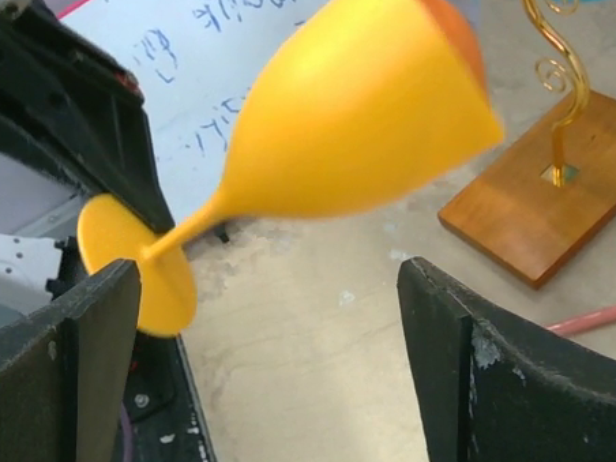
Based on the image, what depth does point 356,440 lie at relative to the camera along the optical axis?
0.524 m

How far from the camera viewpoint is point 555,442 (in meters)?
0.069

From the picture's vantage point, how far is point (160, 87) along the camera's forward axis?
26.31 inches

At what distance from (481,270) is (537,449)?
0.519 metres

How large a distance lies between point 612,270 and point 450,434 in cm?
48.6

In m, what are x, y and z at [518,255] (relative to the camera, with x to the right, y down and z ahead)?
(0.189, 0.022, 0.547)

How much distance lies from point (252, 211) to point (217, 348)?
407mm

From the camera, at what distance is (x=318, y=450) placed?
531mm

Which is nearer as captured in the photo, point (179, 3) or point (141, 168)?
point (141, 168)

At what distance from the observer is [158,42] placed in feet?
2.170

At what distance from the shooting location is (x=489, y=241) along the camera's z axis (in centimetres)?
56.5

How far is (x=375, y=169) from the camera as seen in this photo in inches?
8.53

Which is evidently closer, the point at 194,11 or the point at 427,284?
the point at 427,284

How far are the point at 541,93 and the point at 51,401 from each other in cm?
67.9

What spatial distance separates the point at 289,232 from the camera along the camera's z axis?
0.684m

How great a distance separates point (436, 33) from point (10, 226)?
0.824 meters

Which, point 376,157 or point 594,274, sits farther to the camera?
point 594,274

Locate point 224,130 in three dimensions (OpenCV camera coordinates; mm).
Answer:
(-98, -118, 681)

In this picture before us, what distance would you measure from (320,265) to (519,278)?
201 millimetres

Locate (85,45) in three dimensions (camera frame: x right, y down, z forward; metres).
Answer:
(-0.116, -0.096, 0.297)

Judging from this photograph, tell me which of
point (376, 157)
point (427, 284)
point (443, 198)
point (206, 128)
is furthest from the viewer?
point (206, 128)

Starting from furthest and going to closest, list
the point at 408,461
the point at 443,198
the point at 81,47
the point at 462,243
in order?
1. the point at 443,198
2. the point at 462,243
3. the point at 408,461
4. the point at 81,47

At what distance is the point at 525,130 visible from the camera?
65.0cm
